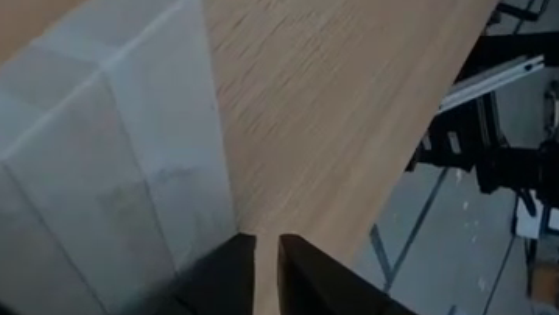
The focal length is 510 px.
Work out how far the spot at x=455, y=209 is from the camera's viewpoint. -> ~2995 mm
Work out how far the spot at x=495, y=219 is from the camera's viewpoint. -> ~3614 mm
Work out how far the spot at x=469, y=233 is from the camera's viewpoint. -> ~3237 mm
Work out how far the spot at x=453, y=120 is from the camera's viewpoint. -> ~791 mm
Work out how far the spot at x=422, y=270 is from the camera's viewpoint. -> ~2752 mm
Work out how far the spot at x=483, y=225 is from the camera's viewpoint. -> ~3427 mm
